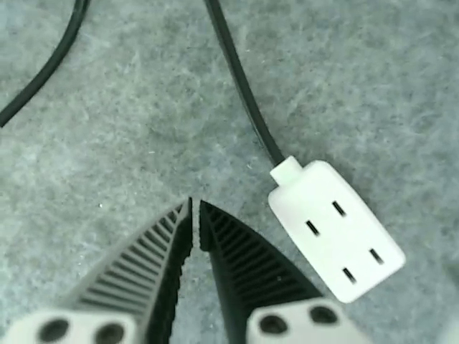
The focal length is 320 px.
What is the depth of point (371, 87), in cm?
14.1
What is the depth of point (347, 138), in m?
0.142
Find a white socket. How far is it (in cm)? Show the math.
Location: (335, 229)
Endpoints: (298, 248), (362, 199)
Size in pixels = sqrt((362 - 298)^2 + (248 - 199)^2) = 81 px
Actual size ≈ 3.0 cm
Distance from the camera = focal length * actual size / size in pixels = 320 * 3.0 / 81 = 11.9 cm
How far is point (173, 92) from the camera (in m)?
0.145
